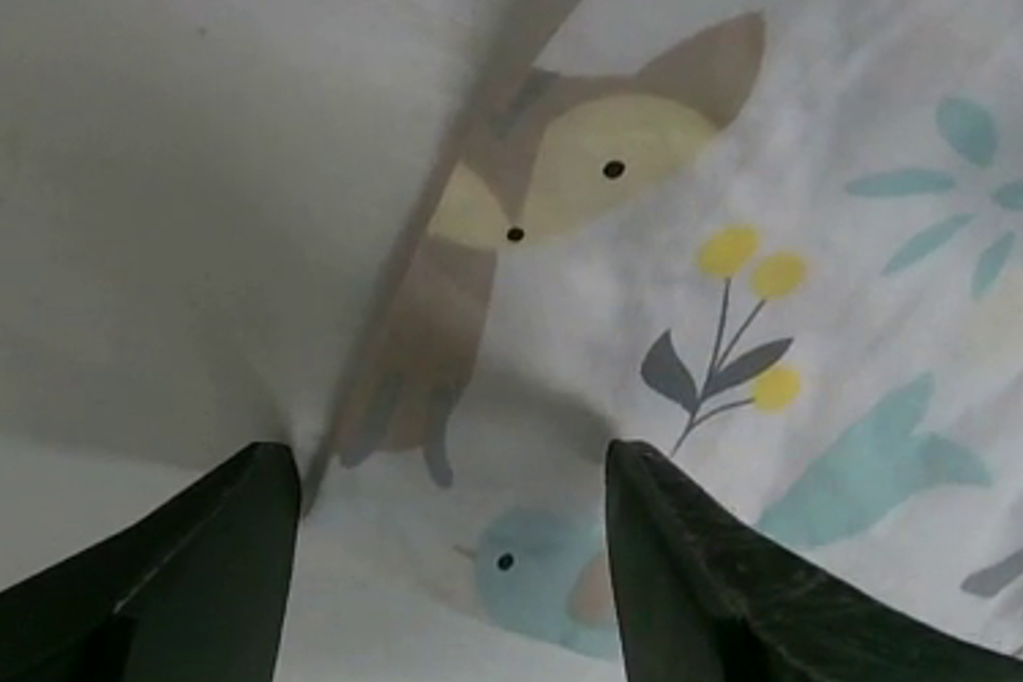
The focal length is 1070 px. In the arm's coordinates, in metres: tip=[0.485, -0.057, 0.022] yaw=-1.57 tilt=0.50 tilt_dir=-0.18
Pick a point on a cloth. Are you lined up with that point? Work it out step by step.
Cloth: at (917, 203)
Going straight down, the gripper lands at: (443, 458)
Offset right in the picture ≈ 0.062 m
Offset up in the picture ≈ 0.035 m
Picture right, in the arm's axes = (cos(yaw), sin(yaw)) = (cos(-1.57), sin(-1.57)) = (0.001, -1.000)
Picture up, in the arm's axes = (-sin(yaw), cos(yaw)) = (1.000, 0.001)
Move = offset right × picture right + offset up × picture up = 0.062 × (0.001, -1.000) + 0.035 × (1.000, 0.001) = (0.035, -0.062) m
Target = tip + move = (0.485, -0.057) + (0.035, -0.062) = (0.520, -0.119) m
Distance to move = √(0.035² + (-0.062)²) = 0.071 m
Lined up (within 0.02 m)? 0.071 ≥ 0.02, so no
